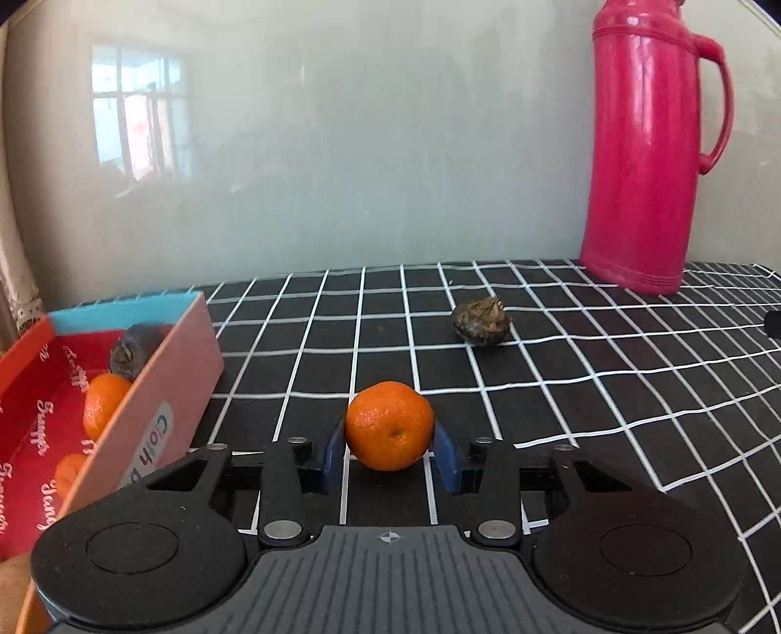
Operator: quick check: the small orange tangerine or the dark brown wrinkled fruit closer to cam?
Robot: the small orange tangerine
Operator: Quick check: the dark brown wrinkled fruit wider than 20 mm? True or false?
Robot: true
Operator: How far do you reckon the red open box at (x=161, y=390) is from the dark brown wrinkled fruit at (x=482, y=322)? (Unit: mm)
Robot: 199 mm
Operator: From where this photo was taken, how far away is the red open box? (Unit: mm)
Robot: 153 mm
